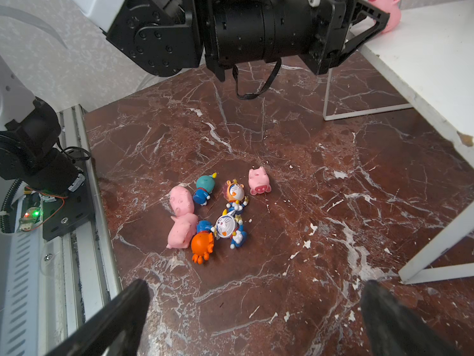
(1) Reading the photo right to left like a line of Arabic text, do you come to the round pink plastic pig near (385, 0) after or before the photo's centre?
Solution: Before
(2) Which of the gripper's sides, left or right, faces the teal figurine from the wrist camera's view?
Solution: Left
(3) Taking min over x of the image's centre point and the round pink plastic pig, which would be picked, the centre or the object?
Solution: The centre
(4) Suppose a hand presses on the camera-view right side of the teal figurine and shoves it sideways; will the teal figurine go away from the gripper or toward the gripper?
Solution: Away from the gripper
